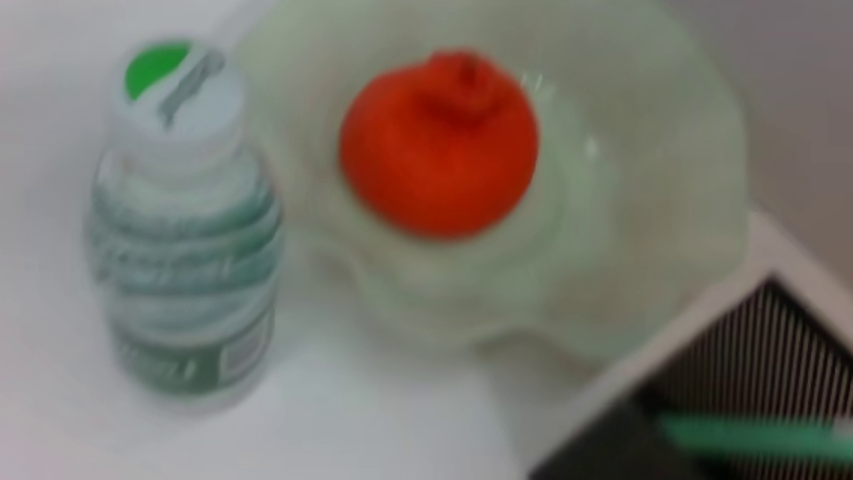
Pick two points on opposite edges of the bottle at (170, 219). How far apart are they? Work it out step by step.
Physical size ≈ 5.3 cm
Edges: (86, 224), (281, 213)
Size in the image = √((281 − 86)² + (224 − 213)²) = 195 px
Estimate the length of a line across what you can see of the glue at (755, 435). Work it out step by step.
Physical size ≈ 1.3 cm
Edges: (755, 456), (756, 417)
Size in the image = √((756 − 755)² + (456 − 417)²) = 39 px
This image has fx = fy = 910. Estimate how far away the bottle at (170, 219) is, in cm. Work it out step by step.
Distance = focal length × physical size ÷ size in the image = 910 × 5.3 ÷ 195 = 24.7 cm
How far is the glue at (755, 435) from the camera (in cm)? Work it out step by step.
Distance = focal length × physical size ÷ size in the image = 910 × 1.3 ÷ 39 = 30.3 cm
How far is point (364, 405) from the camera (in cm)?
35.9
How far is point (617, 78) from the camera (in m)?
0.427
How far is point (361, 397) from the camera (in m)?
0.361
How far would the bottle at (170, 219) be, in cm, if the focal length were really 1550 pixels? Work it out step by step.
Distance = focal length × physical size ÷ size in the image = 1550 × 5.3 ÷ 195 = 42.1 cm
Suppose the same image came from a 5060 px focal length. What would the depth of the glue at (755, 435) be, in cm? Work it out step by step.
Distance = focal length × physical size ÷ size in the image = 5060 × 1.3 ÷ 39 = 168.7 cm
